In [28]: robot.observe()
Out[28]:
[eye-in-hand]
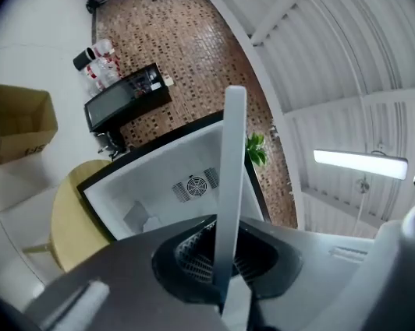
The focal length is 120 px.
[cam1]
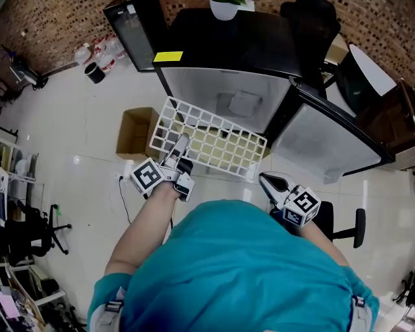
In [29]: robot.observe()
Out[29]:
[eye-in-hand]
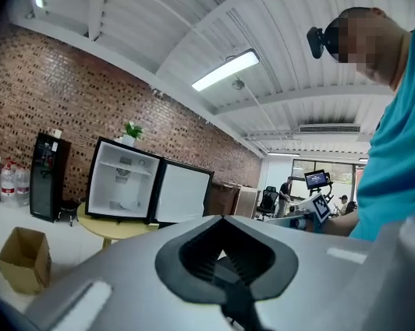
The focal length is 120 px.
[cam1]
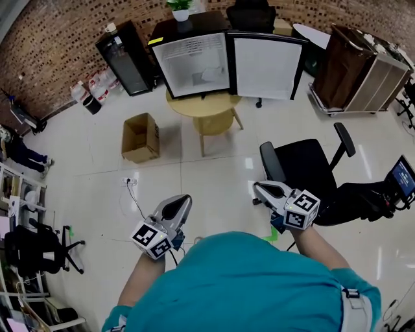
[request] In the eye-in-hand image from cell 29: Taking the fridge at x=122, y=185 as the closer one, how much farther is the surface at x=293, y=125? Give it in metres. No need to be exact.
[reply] 1.7 meters
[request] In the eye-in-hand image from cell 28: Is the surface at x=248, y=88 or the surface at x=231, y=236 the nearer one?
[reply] The surface at x=231, y=236
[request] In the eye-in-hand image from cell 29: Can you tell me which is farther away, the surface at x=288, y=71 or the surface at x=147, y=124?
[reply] The surface at x=147, y=124
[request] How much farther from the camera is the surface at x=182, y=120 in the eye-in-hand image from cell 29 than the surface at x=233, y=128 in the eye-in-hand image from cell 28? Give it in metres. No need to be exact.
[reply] 2.5 meters
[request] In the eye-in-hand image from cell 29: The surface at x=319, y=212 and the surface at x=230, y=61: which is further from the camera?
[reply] The surface at x=230, y=61
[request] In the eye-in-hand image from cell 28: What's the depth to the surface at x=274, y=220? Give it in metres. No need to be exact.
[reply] 2.0 meters
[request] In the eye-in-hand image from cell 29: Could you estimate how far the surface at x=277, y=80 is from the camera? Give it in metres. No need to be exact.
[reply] 1.5 meters
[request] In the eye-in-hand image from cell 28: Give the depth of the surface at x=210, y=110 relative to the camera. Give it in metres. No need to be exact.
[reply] 1.7 meters
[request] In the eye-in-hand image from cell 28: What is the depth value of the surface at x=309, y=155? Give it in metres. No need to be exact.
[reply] 1.6 meters
